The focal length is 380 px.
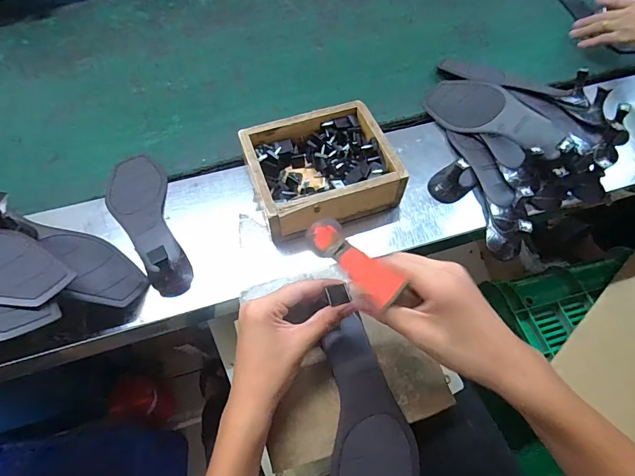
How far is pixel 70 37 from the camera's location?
775 mm

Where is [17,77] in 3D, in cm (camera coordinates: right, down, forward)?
(-58.0, -31.1, 73.3)

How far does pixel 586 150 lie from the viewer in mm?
484

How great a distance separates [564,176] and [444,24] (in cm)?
44.6

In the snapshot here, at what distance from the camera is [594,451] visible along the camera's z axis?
273 millimetres

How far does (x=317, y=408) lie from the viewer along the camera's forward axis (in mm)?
362

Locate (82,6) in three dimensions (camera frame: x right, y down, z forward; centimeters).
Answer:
(-50.4, -49.6, 81.1)

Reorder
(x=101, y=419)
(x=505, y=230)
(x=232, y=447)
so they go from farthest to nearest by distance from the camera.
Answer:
(x=101, y=419) > (x=505, y=230) > (x=232, y=447)

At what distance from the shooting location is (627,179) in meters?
0.740

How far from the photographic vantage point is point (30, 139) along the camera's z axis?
2.077 ft

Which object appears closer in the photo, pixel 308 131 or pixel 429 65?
pixel 308 131

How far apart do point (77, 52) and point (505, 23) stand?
0.848 m

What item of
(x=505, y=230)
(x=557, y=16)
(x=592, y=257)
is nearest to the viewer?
(x=505, y=230)

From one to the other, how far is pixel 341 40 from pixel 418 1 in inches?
8.07

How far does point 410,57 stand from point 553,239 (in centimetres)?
73.8

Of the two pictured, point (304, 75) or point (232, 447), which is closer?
point (232, 447)

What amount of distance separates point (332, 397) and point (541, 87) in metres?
0.605

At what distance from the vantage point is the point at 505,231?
1.582 feet

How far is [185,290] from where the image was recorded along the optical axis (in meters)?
0.455

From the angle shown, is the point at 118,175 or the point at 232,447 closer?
the point at 232,447

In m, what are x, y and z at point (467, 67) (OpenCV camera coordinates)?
(0.266, -0.303, 0.673)

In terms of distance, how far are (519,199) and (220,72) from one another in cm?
53.1

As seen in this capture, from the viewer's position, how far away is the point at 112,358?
959 millimetres
